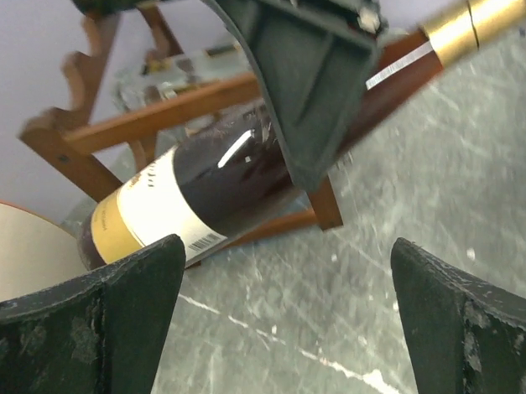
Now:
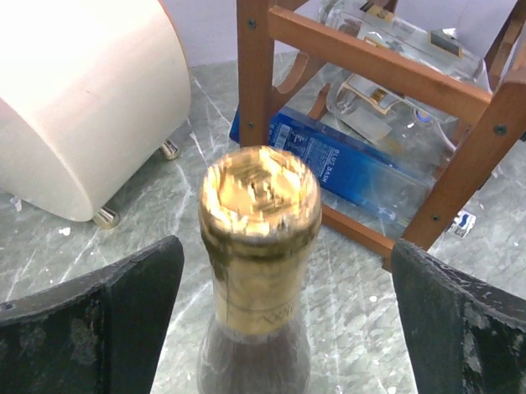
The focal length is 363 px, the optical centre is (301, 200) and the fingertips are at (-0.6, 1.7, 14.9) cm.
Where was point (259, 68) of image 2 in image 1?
[100, 181]
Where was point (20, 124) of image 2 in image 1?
out of view
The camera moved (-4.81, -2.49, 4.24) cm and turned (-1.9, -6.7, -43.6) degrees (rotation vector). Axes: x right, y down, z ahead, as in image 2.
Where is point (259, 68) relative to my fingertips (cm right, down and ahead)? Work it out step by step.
Match in image 1: (100, 181)
Lens distortion: small
Corrected for the turn = (100, 181) rotated by (1.9, 6.7, 43.6) degrees = (216, 58)
Parallax in x = 216 - 259 = -43 px
Pixels from centre = 216 - 301 = -85 px
Depth = (focal length · move right - pixels from centre · move ahead) / parallax = (363 · (-4.81) - (-85) · 4.24) / (-43) = (-1746.03 - (-360.4)) / (-43) = -1385.63 / (-43) = 32.2 cm
Right of the camera ≈ -3.7 cm
Down from the camera ≈ -11.9 cm
From the fingertips = (right, down, depth) - fingertips = (-3.7, -11.9, 32.2) - (-0.6, 1.7, 14.9) = (-3.1, -13.6, 17.3) cm
Between the fingers? no
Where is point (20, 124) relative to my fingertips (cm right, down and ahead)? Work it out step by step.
Match in image 1: out of view, so can't triangulate
Depth ≈ 26.2 cm
Right of the camera ≈ -20.5 cm
Down from the camera ≈ -5.6 cm
From the fingertips = (right, down, depth) - fingertips = (-20.5, -5.6, 26.2) - (-0.6, 1.7, 14.9) = (-19.9, -7.3, 11.3) cm
Between the fingers? no
